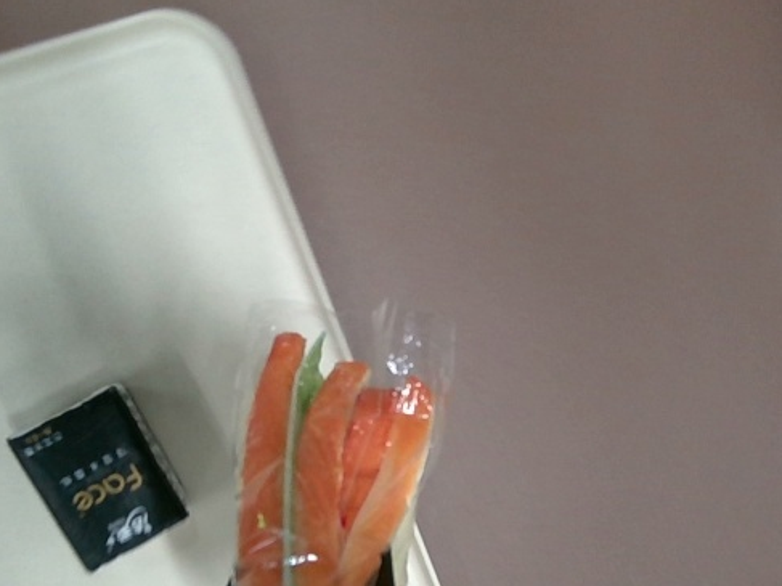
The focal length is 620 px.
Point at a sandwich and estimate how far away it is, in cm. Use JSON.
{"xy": [321, 471], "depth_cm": 13.6}
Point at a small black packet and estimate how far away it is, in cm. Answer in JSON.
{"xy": [98, 477], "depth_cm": 28.8}
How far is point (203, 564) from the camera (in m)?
0.326
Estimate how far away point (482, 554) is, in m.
0.358
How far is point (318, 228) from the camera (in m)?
0.333
